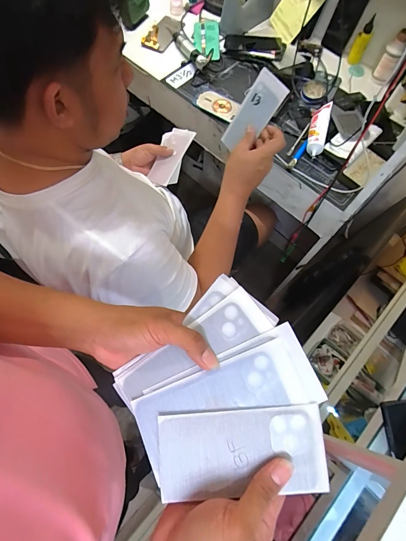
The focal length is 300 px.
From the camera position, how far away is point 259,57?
0.83 meters

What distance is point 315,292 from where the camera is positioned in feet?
3.27

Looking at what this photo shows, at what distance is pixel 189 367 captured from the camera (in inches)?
12.11

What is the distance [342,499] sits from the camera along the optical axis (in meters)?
0.41

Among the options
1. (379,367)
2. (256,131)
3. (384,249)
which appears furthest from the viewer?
(384,249)

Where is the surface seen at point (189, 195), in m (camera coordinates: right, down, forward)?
(-0.076, -0.407, 1.653)

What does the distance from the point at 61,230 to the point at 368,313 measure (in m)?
1.02

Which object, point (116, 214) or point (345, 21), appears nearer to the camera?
point (116, 214)

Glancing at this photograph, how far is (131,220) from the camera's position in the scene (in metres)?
0.47

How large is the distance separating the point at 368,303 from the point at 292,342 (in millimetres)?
919

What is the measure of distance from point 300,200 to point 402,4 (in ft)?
1.67

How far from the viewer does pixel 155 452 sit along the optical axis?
286 mm

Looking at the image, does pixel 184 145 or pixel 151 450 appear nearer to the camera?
pixel 151 450

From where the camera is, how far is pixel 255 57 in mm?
830

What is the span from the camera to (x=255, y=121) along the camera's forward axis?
0.62 m

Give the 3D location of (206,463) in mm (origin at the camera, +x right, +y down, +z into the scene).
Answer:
(3, 179, 281)

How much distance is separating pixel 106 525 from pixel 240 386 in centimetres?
18.7

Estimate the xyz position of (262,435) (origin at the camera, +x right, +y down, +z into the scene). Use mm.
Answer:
(55, 154, 284)

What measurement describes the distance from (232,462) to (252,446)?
24 millimetres

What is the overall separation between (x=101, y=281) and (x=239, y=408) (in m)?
0.28

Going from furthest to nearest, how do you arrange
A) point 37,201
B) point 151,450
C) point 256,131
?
point 256,131 > point 37,201 > point 151,450

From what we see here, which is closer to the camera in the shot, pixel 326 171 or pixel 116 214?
pixel 116 214

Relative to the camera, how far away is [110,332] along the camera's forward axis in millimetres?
292
